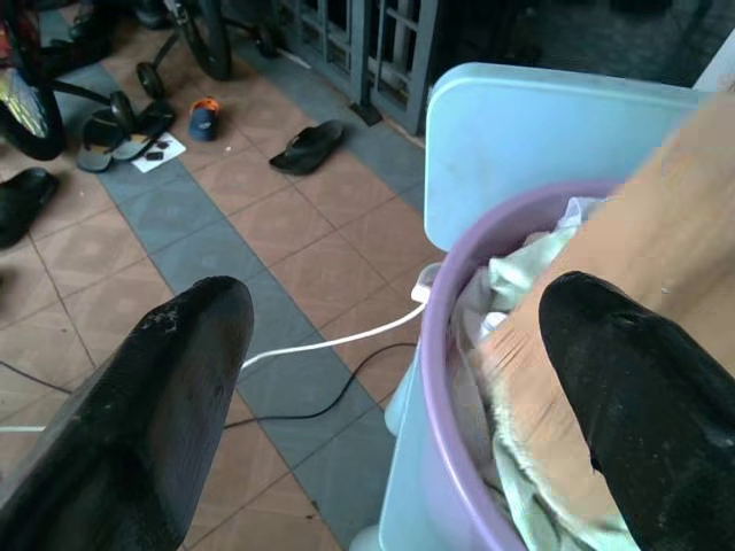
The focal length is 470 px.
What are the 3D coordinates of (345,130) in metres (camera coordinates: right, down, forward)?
(-0.070, -0.384, 1.214)

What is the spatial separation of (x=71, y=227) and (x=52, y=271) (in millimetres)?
112

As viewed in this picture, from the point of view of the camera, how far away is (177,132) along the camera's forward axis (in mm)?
1173

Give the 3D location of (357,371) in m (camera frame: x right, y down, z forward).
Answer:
(-0.027, 0.182, 0.890)

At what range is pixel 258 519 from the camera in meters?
0.755

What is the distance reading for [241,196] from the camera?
42.69 inches

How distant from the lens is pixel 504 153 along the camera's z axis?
381 mm

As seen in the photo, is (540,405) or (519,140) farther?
(519,140)

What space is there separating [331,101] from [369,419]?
2.846 ft

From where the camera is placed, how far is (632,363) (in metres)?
0.070

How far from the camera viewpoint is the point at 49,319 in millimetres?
921

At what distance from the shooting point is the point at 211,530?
2.431 feet

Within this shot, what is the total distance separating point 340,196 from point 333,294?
0.854 ft

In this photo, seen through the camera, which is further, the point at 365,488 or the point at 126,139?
the point at 126,139

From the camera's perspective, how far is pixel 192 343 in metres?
0.071

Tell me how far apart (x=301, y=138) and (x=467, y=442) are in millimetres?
1003

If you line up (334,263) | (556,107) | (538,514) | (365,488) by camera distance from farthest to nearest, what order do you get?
1. (334,263)
2. (365,488)
3. (556,107)
4. (538,514)

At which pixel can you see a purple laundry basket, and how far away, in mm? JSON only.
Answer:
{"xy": [442, 332], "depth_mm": 292}
